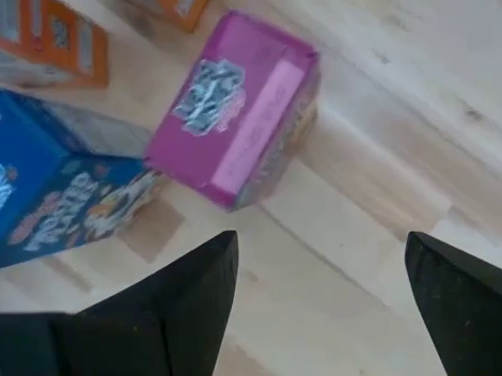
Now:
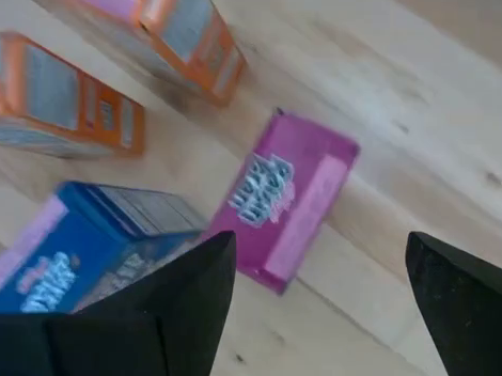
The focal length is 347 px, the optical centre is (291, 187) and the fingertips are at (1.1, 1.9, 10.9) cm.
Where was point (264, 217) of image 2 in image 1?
[210, 125]
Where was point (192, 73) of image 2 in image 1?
out of view
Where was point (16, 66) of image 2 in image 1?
out of view
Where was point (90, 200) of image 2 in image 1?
[26, 110]
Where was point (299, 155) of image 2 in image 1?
[250, 60]
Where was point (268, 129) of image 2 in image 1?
[217, 32]
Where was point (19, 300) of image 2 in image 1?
out of view
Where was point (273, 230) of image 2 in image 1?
[221, 140]
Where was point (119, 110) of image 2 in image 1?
[74, 29]
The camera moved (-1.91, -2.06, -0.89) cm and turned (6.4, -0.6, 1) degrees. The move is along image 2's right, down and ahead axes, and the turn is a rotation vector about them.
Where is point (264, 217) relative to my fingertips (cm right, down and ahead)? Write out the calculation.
In image 1: (210, 125)
Lens distortion: small
Corrected for the turn = (210, 125) rotated by (-6.4, 0.6, -1) degrees = (214, 166)
Shift in y = 166 - 217 = -51 px
Pixels from centre = 166 - 187 = -21 px
Depth = (focal length * move down - pixels from centre * move ahead) / shift = (347 * (-2.06) - (-21) * (-0.89)) / (-51) = (-714.82 - 18.69) / (-51) = -733.51 / (-51) = 14.4 cm
Right of the camera = (x - centre x) * depth / focal length = (264 - 291) * 14.4 / 347 = -1.1 cm
Down from the camera = (y - centre y) * depth / focal length = (217 - 187) * 14.4 / 347 = 1.2 cm
Offset = (right, down, depth) - fingertips = (-1.1, 1.2, 14.4) - (1.1, 1.9, 10.9) = (-2.2, -0.7, 3.5) cm
Between the fingers? no
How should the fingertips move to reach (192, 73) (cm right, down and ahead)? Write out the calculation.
In image 1: out of view, so can't triangulate
Estimated depth ≈ 21.4 cm
Right of the camera = (x - centre x) * depth / focal length = (192 - 291) * 21.4 / 347 = -6.1 cm
Down from the camera = (y - centre y) * depth / focal length = (73 - 187) * 21.4 / 347 = -7.0 cm
Offset = (right, down, depth) - fingertips = (-6.1, -7.0, 21.4) - (1.1, 1.9, 10.9) = (-7.2, -8.9, 10.5) cm
Between the fingers? no
